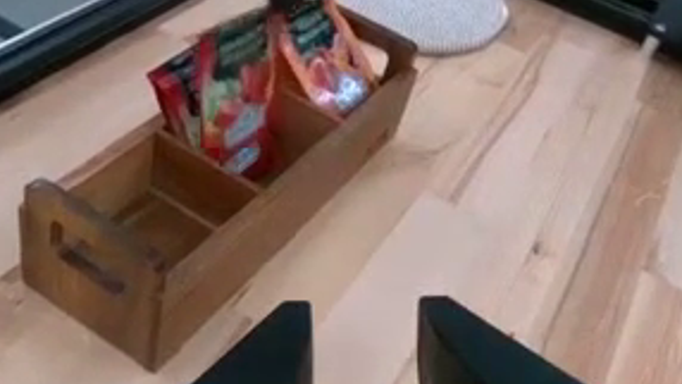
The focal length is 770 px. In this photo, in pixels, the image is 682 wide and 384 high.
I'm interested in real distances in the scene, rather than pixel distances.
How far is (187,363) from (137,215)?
0.09 m

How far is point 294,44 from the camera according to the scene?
16.78 inches

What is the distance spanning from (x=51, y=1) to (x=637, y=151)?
1.92 m

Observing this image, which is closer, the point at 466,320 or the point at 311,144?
the point at 466,320

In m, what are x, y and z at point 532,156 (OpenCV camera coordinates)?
(0.126, -0.024, 0.519)

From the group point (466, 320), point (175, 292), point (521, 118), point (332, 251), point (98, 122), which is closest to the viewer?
point (466, 320)

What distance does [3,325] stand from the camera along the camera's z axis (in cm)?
32.7

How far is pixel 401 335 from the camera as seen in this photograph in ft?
1.24

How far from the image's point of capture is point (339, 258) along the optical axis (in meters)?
0.41

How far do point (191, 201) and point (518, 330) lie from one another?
17.8 centimetres

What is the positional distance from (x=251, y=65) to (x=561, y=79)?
0.30 m

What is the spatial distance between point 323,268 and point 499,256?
4.12 inches

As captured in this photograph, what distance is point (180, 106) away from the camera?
0.37 metres

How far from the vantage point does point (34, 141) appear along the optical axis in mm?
419

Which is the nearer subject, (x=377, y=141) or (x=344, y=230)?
(x=344, y=230)

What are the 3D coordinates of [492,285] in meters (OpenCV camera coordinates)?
(0.080, 0.050, 0.418)

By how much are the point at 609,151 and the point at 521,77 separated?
9.1cm

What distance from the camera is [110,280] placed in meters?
0.31

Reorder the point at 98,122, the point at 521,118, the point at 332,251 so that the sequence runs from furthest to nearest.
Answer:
the point at 521,118 → the point at 98,122 → the point at 332,251

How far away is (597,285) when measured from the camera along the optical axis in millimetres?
438

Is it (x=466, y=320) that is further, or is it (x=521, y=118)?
(x=521, y=118)

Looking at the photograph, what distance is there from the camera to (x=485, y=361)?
84 millimetres

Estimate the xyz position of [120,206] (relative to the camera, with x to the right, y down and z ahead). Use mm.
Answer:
(-109, 7, 374)
